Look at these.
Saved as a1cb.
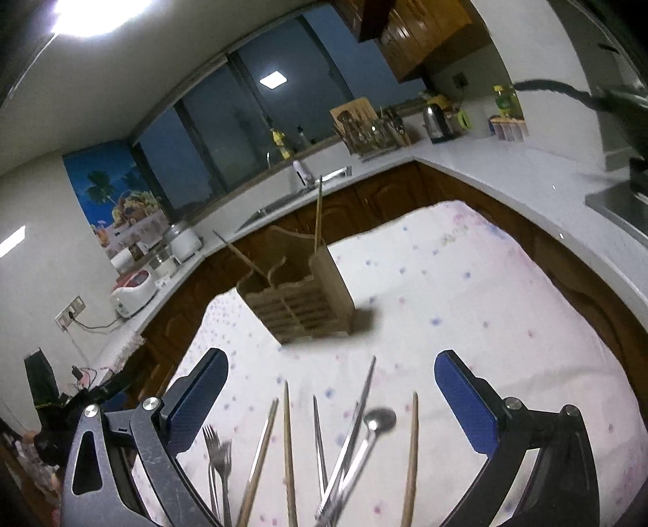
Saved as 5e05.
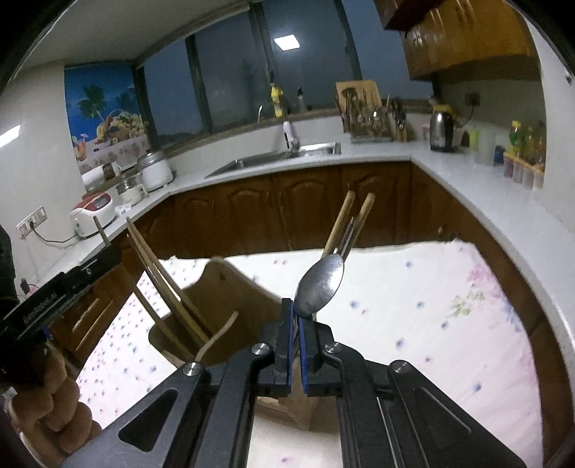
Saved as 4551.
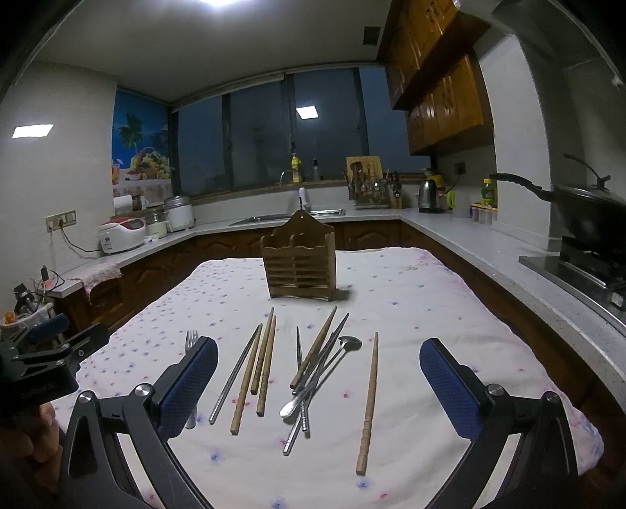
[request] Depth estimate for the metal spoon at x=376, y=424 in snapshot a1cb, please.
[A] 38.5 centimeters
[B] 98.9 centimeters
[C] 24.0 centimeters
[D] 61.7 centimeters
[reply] C
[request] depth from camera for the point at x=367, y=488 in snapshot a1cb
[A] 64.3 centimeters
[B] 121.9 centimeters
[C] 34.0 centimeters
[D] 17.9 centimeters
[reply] D
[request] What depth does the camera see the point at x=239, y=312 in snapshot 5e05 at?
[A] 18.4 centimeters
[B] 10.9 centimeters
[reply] A
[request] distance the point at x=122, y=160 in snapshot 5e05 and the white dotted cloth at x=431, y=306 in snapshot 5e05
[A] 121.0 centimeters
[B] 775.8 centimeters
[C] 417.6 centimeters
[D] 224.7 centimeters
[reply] D
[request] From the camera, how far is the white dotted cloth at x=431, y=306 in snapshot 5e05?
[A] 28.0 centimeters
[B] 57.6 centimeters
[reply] A
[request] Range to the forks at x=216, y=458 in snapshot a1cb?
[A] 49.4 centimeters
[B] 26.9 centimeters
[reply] B
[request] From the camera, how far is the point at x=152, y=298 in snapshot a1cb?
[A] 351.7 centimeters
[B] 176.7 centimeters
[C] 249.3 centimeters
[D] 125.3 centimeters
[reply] D
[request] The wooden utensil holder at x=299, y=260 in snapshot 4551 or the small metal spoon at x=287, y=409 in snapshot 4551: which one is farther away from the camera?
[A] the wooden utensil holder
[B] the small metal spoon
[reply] A
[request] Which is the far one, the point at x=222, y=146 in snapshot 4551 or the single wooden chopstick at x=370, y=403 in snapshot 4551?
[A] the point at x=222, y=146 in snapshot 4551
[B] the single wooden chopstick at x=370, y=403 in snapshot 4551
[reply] A
